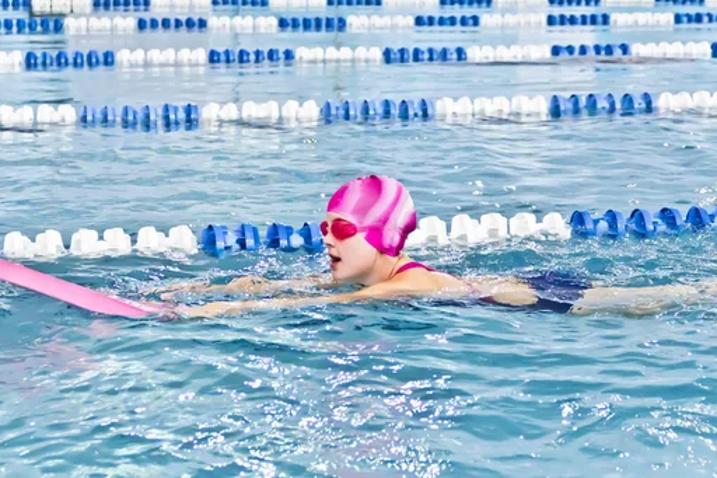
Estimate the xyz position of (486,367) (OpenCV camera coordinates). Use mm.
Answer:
(370, 372, 6214)

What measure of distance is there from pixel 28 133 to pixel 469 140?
8.72ft

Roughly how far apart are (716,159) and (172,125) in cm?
359

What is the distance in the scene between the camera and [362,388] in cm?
587

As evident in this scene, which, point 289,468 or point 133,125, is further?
point 133,125

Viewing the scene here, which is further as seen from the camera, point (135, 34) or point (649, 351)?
point (135, 34)

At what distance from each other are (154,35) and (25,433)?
660 inches

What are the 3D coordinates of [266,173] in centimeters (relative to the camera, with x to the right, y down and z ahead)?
(-47, -34, 1096)

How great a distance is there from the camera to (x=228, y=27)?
23.1 metres

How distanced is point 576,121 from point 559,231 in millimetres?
4653

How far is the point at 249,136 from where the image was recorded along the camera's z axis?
12.7m

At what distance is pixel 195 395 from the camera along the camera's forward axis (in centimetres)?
584

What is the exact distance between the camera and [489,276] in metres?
7.62

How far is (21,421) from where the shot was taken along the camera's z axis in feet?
18.1

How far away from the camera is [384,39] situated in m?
21.2

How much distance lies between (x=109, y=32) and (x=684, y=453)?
1790 cm

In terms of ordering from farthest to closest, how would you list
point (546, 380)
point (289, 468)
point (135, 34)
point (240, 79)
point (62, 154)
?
point (135, 34), point (240, 79), point (62, 154), point (546, 380), point (289, 468)

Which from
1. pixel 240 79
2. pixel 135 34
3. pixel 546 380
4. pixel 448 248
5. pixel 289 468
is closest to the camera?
pixel 289 468

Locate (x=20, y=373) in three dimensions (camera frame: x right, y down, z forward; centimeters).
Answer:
(-96, 38, 611)

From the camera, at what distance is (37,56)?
18.2 m

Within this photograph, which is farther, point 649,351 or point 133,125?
point 133,125

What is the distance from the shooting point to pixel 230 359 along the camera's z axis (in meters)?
6.28

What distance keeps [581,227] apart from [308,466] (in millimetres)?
4048
